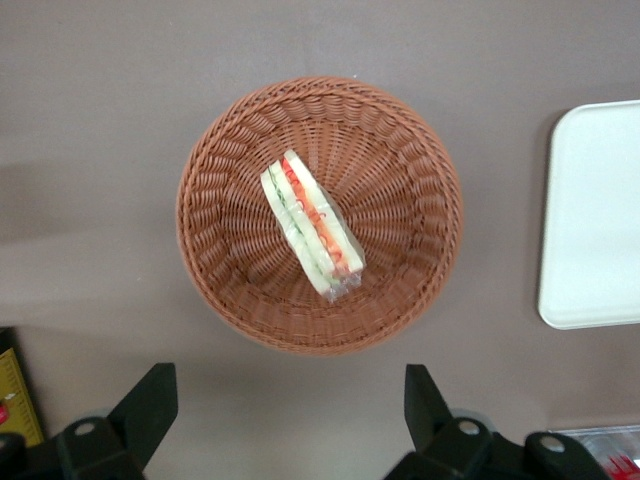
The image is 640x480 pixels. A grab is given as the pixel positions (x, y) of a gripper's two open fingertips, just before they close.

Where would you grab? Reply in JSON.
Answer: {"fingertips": [[291, 260], [346, 217]]}

